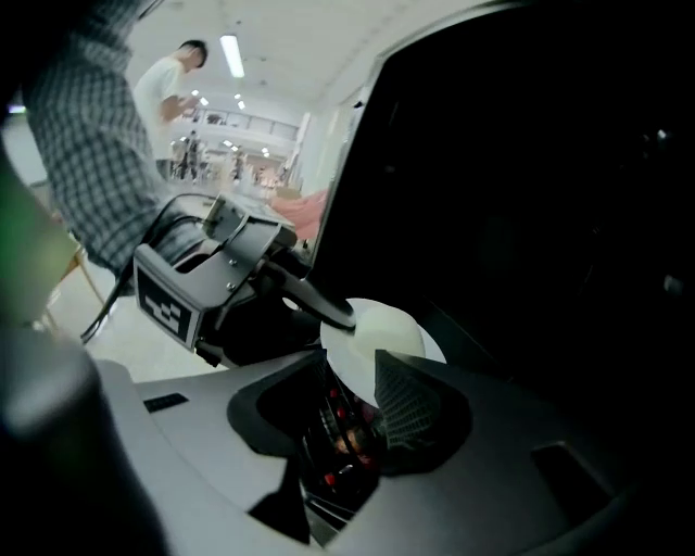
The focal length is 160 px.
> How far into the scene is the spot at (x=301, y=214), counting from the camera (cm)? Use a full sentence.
The depth of the spot at (x=301, y=214) is 142.9 cm.
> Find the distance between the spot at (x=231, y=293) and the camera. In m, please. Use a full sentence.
From where the picture was taken, the spot at (x=231, y=293) is about 0.087 m away.
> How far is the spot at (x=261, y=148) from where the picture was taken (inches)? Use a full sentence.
The z-distance from the camera to the spot at (x=261, y=148) is 133.5 in.
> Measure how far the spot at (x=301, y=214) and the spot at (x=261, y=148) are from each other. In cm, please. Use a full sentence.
Going straight from the spot at (x=301, y=214) to the spot at (x=261, y=148) covers 386.5 cm.
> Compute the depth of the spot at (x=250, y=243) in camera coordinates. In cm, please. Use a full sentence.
The camera is separated from the spot at (x=250, y=243) by 10.8 cm.
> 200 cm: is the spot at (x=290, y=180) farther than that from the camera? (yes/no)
Yes
